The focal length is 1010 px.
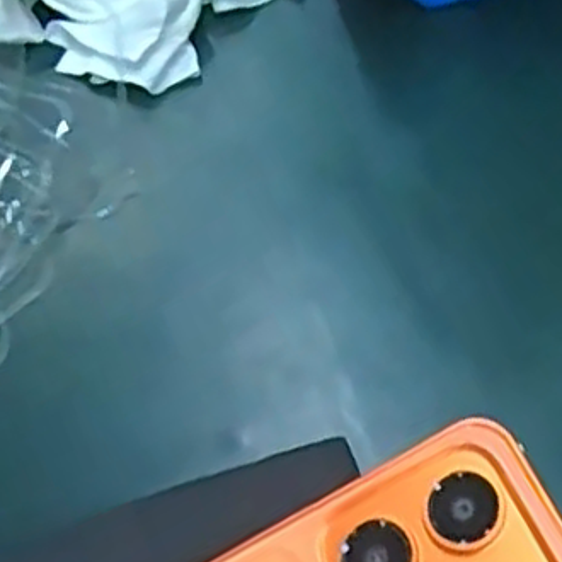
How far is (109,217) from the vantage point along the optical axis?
12.82 inches

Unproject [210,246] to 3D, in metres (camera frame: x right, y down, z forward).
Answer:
(-0.022, -0.011, 0.322)

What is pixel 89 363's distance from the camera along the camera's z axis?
0.308 meters

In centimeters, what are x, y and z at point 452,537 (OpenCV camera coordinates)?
(3.6, 5.3, 21.3)

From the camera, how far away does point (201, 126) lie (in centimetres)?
34.0

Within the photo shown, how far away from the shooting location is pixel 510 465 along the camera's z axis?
217mm

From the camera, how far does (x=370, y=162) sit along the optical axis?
0.329 meters

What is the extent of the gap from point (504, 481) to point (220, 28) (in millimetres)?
207

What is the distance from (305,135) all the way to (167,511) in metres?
0.142

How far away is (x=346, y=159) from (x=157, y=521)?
0.139m

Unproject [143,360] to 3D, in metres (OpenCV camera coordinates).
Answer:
(-0.040, 0.023, 0.307)

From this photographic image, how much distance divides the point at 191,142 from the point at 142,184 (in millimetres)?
23

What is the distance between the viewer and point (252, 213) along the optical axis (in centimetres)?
32.6

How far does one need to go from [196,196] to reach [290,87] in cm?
5.3

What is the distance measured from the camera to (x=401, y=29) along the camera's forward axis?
353mm

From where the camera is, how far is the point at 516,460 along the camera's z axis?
218mm

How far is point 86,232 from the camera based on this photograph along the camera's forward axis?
32.4cm

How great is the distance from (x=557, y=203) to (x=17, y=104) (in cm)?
17.5
